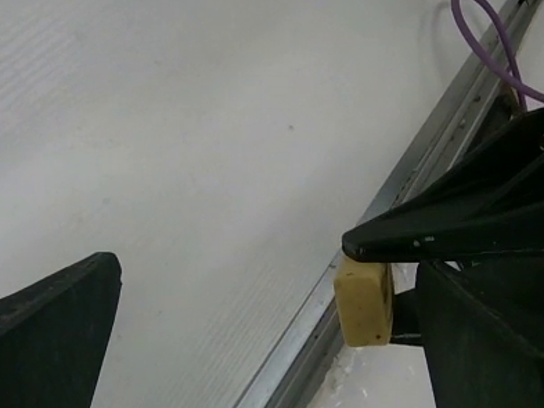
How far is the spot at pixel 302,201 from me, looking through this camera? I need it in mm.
Its depth is about 373 mm.
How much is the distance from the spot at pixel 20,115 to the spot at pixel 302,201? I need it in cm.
Approximately 18.6 cm.
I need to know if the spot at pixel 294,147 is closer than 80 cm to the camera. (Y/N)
Y
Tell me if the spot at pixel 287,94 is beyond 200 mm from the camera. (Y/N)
Y
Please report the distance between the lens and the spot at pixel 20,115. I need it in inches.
10.1 in from the camera.
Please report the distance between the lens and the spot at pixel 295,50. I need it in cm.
Depth: 37.7 cm.
